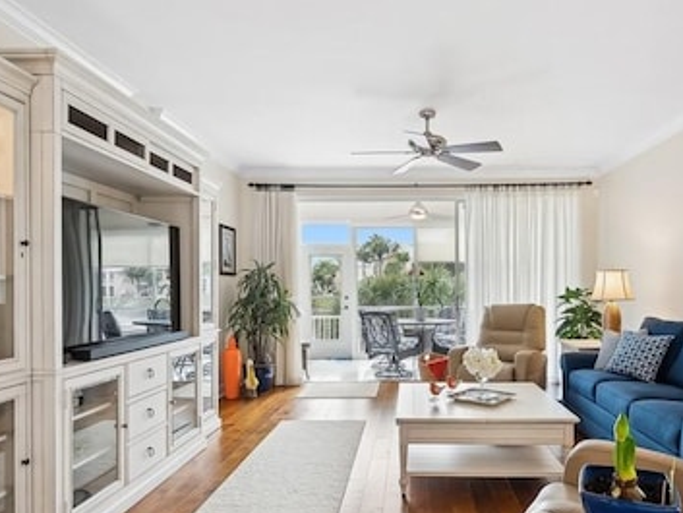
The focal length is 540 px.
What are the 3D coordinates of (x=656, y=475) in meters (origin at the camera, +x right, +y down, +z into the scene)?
(0.75, 0.52, 1.17)

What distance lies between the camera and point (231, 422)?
4857 millimetres

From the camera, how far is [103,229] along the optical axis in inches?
124

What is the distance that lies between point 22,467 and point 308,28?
8.13 feet

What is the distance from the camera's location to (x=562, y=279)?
603cm

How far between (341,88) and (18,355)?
249 cm

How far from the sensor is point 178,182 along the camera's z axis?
12.8 feet

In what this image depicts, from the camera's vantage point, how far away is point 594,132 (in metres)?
4.73

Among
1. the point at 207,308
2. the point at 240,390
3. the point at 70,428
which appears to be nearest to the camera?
the point at 70,428

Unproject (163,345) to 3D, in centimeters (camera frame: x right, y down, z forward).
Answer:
(-111, 58, 360)

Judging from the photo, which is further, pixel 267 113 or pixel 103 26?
pixel 267 113

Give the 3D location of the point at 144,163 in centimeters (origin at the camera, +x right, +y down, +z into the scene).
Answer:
(-114, -54, 342)

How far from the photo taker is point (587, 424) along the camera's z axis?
12.2 ft

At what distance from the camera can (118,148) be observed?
10.4 ft

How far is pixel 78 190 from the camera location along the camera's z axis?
11.8 feet

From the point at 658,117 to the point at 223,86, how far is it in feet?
11.3

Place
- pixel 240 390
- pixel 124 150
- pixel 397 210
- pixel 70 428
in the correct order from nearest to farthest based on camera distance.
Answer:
pixel 70 428, pixel 124 150, pixel 240 390, pixel 397 210

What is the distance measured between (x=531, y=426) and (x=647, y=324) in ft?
6.51

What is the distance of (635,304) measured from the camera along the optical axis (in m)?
5.16

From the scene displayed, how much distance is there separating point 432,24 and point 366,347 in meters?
5.70

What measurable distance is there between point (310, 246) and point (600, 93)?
18.4ft

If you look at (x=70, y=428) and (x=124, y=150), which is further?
(x=124, y=150)

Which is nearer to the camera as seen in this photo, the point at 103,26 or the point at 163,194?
the point at 103,26
